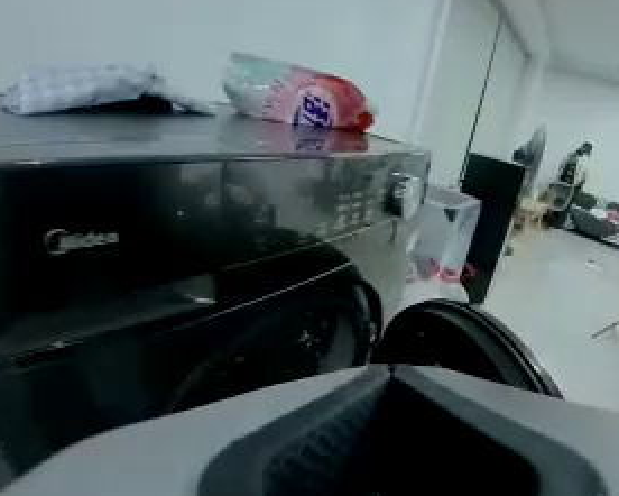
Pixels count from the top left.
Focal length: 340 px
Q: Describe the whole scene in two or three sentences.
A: A dark Midea front-loading washing machine stands by a pale wall with its round door swung open. A pink, red and pale green packet and a light checked item lie on top of it. Beyond it are a clear plastic bin, a dark upright panel and a bright room with some blurry furniture.
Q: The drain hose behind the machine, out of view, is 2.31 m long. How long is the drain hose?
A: 2.31 m
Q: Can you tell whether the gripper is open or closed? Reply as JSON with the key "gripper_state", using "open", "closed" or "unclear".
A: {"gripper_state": "unclear"}
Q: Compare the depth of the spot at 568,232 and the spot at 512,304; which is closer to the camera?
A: the spot at 512,304
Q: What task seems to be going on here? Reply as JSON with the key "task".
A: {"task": "doing laundry, probably loading or unloading a machine"}
